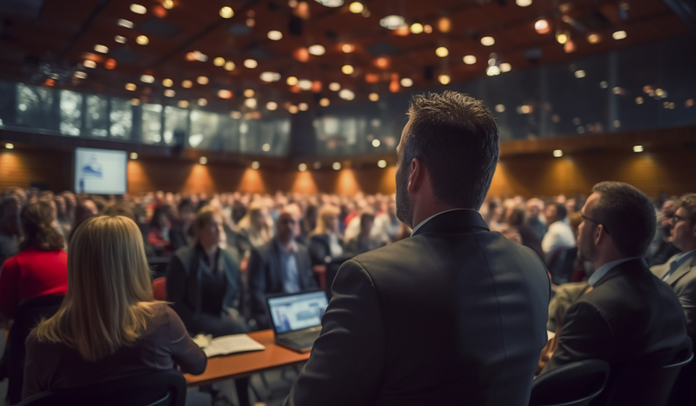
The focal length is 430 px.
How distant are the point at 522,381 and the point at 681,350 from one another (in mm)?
1248

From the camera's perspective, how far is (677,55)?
10695mm

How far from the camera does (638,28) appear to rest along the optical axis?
10.0 metres

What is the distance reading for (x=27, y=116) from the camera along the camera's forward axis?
13430 millimetres

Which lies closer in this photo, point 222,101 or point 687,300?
point 687,300

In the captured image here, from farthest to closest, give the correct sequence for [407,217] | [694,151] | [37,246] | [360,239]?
1. [694,151]
2. [360,239]
3. [37,246]
4. [407,217]

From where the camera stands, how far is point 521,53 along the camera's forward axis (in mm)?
11945

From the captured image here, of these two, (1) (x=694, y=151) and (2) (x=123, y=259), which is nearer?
(2) (x=123, y=259)

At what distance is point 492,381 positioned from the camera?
36.5 inches

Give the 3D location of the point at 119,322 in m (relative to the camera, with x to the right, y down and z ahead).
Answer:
(-0.88, 0.46, 1.67)

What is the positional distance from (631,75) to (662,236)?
772cm

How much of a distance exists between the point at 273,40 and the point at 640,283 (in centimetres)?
1084

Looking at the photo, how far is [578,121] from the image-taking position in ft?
40.3

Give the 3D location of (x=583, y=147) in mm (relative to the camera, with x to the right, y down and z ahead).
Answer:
(6601, -1565, 12117)

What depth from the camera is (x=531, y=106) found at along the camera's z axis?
1330 cm

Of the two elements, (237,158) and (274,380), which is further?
(237,158)

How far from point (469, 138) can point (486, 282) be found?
33cm

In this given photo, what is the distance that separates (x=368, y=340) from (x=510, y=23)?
34.4ft

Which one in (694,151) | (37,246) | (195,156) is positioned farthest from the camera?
(195,156)

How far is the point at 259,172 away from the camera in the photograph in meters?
19.9

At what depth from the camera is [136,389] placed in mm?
1490

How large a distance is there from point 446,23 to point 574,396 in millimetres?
9486

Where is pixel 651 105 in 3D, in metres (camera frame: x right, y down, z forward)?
(7.67, -2.48, 10.93)
